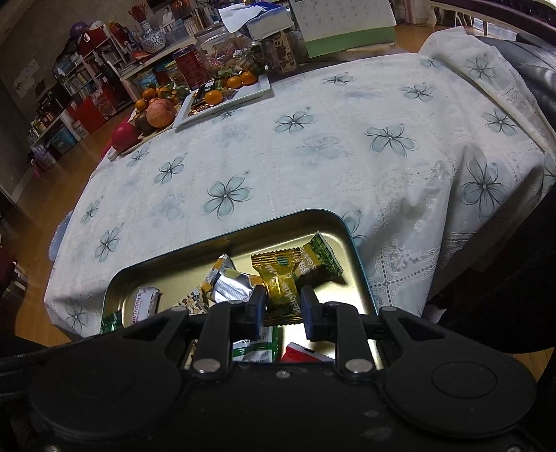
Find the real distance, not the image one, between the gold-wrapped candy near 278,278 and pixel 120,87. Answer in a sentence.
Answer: Measured in 3D, the distance from the gold-wrapped candy near 278,278 to pixel 120,87 is 121.4 inches.
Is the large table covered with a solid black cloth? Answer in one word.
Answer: No
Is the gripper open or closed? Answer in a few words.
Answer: Closed around an item
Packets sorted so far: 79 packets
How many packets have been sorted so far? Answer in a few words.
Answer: 79 packets
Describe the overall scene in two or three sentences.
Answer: A black gripper holds a gold-coloured packet above a tray containing several small wrapped items. The tray sits on a table with a white, flower-patterned cloth. Orange fruits and assorted household items are at the far end, with cluttered shelves and a wooden floor beyond.
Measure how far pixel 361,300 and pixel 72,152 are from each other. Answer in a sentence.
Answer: The distance separating pixel 361,300 and pixel 72,152 is roughly 137.4 inches.
